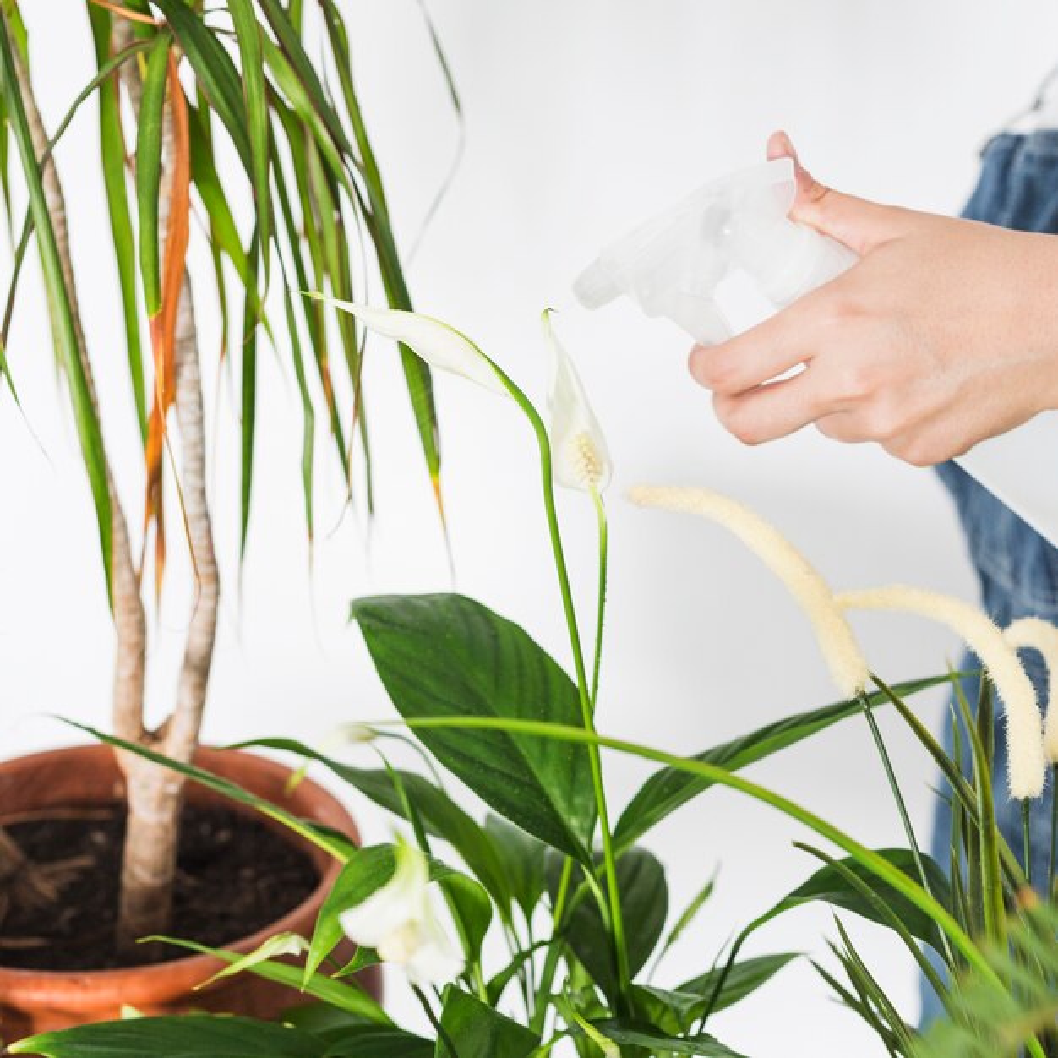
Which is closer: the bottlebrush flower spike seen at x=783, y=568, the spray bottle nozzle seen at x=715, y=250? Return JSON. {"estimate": "bottlebrush flower spike"}
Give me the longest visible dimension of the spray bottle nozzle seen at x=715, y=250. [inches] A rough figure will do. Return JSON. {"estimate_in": 4}
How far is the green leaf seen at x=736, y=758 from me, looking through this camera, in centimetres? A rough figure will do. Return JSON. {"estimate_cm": 81}
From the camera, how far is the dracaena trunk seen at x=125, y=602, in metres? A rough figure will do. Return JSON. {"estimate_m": 0.96}
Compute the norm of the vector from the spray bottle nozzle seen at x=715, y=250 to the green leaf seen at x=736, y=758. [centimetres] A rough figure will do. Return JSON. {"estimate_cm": 18}
